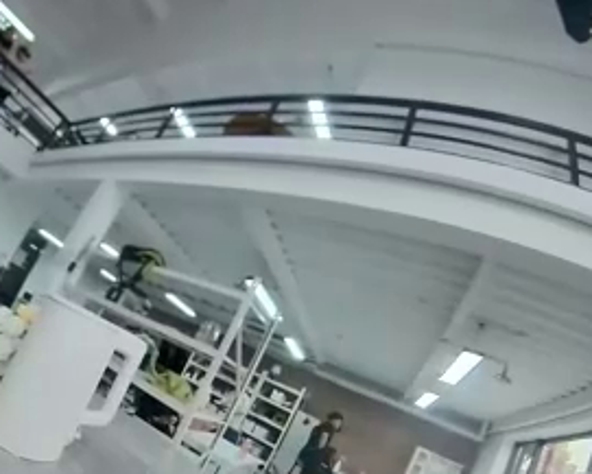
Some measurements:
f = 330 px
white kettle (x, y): (57, 381)
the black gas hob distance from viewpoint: No black gas hob in view.
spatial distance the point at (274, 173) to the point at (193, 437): 2.14 m.
